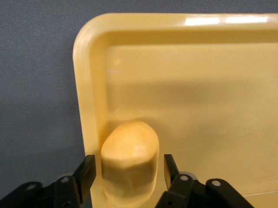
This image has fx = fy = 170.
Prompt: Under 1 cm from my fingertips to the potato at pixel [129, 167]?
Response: no

